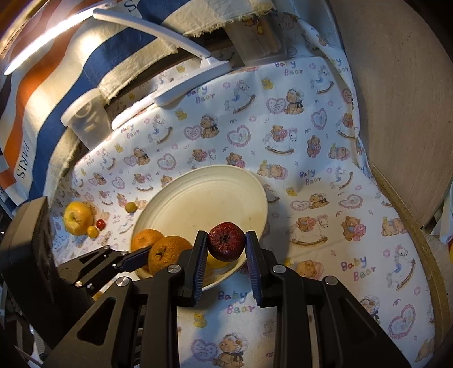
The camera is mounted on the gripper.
Query: Jaw opening for the dark red fruit at (225, 238)?
Result: 2.7 centimeters.
Query: Work out how far the small yellow fruit at (92, 231) is from the camera's viewpoint.
Result: 29.8 centimeters.
Query: how far the bear-print cloth at (331, 222) from the small yellow fruit at (92, 231)
Result: 44.5 centimeters.
Query: What's the camera depth reading for the bear-print cloth at (331, 222)?
Result: 17.4 centimeters.
Query: Quick one: depth of the dark red fruit at (225, 238)?
Result: 11.6 centimeters.
